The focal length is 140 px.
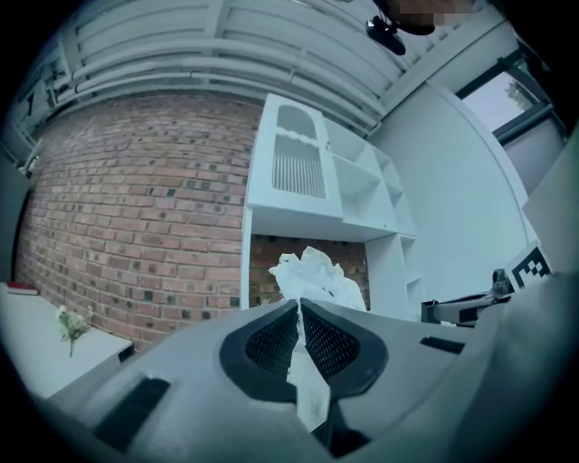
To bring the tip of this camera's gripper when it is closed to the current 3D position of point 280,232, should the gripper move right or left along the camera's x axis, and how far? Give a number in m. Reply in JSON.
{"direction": "left", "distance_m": 0.063}

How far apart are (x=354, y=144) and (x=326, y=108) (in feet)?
2.134

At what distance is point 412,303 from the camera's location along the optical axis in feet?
2.082

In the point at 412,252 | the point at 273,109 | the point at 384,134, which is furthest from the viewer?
the point at 384,134

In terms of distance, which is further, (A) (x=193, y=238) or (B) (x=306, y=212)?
(A) (x=193, y=238)

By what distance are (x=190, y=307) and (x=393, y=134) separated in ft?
6.878

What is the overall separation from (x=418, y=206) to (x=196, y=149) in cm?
161.2

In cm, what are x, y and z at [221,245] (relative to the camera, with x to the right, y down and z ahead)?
(-31.0, 6.1, 54.7)

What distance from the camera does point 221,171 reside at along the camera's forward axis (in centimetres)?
63.3

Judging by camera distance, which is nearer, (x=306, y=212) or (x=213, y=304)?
(x=306, y=212)

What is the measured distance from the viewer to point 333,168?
0.480 m

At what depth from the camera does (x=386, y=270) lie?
62.7 cm

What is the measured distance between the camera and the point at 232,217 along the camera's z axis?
1.965ft

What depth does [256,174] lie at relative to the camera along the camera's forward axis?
34.7 centimetres

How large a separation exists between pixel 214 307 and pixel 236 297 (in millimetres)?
99

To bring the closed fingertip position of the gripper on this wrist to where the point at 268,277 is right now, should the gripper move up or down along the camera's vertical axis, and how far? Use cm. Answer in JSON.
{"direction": "down", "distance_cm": 15.5}

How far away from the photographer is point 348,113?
3.619ft

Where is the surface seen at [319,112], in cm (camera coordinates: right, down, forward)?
(14.2, -64.4, 59.7)

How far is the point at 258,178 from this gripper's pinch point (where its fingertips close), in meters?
0.322

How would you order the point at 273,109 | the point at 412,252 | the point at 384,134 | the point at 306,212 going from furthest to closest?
the point at 384,134, the point at 412,252, the point at 273,109, the point at 306,212

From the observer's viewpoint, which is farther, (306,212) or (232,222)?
(232,222)

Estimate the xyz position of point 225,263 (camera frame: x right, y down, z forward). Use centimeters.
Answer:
(-28.5, 13.6, 53.5)

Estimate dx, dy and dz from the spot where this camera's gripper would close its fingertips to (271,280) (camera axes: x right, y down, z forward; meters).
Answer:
(-0.106, 0.172, 0.487)

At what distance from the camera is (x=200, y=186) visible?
572 millimetres

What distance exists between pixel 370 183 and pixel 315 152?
0.438m

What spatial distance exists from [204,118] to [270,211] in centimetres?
93.7

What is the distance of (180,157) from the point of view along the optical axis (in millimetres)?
559
